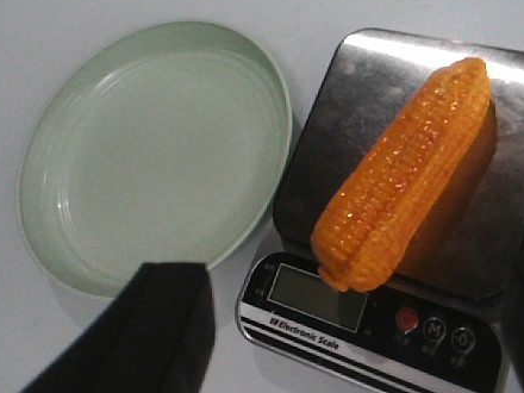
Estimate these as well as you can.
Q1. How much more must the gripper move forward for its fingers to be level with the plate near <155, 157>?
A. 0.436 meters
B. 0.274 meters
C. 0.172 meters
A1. B

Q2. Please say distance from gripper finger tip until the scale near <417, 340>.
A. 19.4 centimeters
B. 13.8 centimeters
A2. A

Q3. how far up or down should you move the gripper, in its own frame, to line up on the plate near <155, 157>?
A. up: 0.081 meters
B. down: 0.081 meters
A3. B

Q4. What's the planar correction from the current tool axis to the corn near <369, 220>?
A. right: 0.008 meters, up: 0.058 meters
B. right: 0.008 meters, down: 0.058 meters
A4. B

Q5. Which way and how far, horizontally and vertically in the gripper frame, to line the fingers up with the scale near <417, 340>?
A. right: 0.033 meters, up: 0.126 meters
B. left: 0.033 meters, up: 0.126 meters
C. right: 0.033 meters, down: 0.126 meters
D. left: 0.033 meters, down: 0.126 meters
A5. C

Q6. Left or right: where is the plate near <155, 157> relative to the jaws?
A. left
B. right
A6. A

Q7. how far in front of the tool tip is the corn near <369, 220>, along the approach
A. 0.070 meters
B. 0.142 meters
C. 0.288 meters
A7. B

